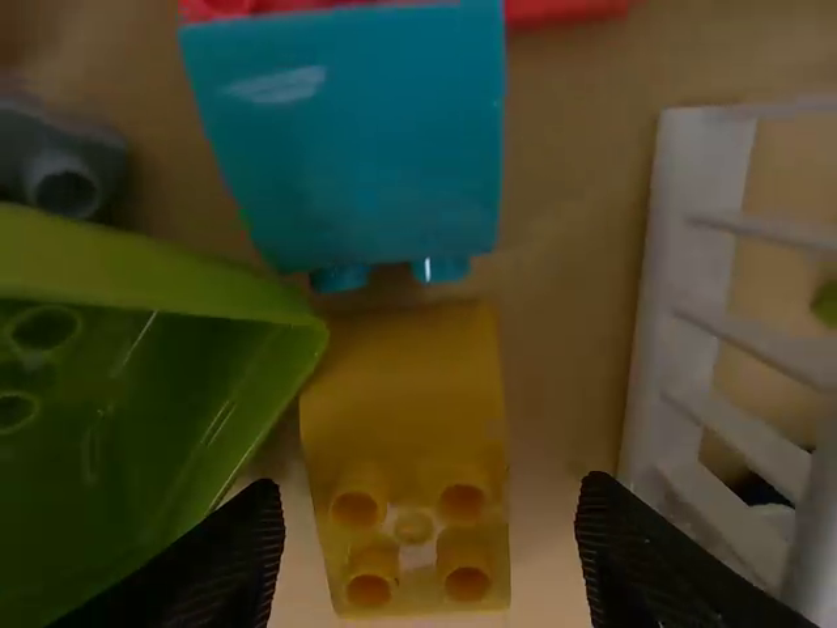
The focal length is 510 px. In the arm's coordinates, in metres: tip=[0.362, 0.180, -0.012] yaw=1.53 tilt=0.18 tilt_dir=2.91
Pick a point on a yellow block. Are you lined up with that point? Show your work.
Yellow block: at (409, 419)
Where the gripper would land: (432, 504)
Gap right in the image ≈ -0.003 m
Gap up in the image ≈ 0.023 m
Image right, in the arm's axes = (cos(yaw), sin(yaw)) = (cos(1.53), sin(1.53)) = (0.041, 0.999)
Image up, in the arm's axes = (-sin(yaw), cos(yaw)) = (-0.999, 0.041)
Move = gap right · image right + gap up · image up = -0.003 · (0.041, 0.999) + 0.023 · (-0.999, 0.041) = (-0.023, -0.002) m
Target = tip + move = (0.362, 0.180) + (-0.023, -0.002) = (0.339, 0.178) m
Length of the move = √((-0.023)² + (-0.002)²) = 0.023 m
Lined up (within 0.02 m)? 0.023 ≥ 0.02, so no
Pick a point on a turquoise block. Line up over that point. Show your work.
Turquoise block: at (368, 143)
Where the gripper would land: (432, 504)
Gap right in the image ≈ -0.008 m
Gap up in the image ≈ 0.063 m
Image right, in the arm's axes = (cos(yaw), sin(yaw)) = (cos(1.53), sin(1.53)) = (0.041, 0.999)
Image up, in the arm's axes = (-sin(yaw), cos(yaw)) = (-0.999, 0.041)
Move = gap right · image right + gap up · image up = -0.008 · (0.041, 0.999) + 0.063 · (-0.999, 0.041) = (-0.063, -0.005) m
Target = tip + move = (0.362, 0.180) + (-0.063, -0.005) = (0.299, 0.175) m
Length of the move = √((-0.063)² + (-0.005)²) = 0.063 m
Already lined up (within 0.02 m)? 0.063 ≥ 0.02, so no
